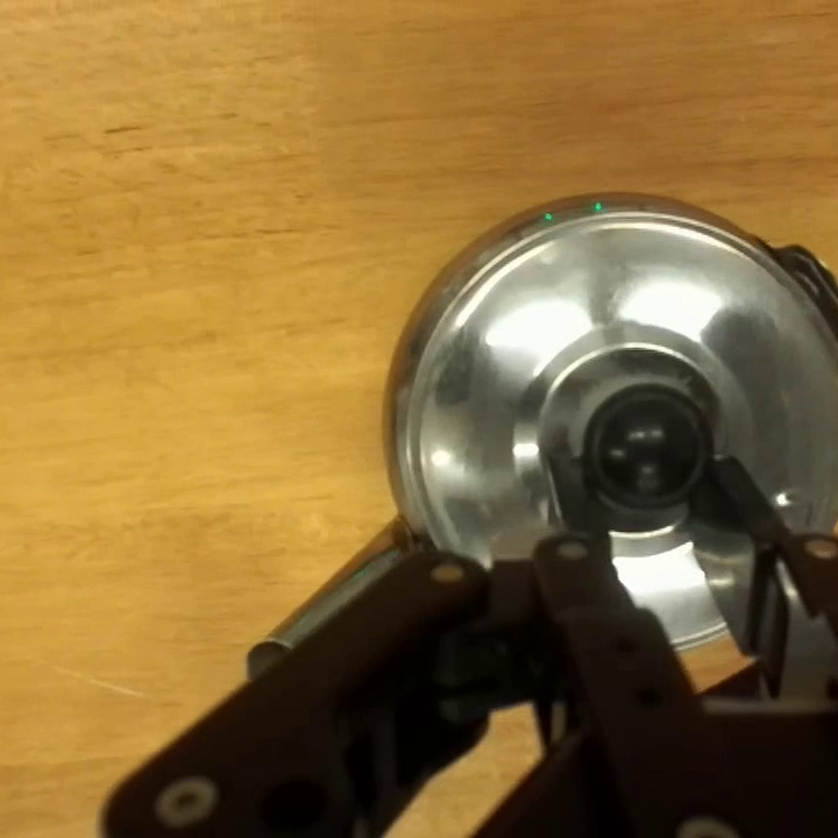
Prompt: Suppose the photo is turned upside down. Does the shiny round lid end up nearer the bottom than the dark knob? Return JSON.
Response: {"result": "yes"}

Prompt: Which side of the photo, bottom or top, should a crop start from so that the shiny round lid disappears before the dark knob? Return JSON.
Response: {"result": "top"}

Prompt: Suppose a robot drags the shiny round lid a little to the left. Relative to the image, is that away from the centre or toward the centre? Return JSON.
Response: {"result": "toward the centre"}

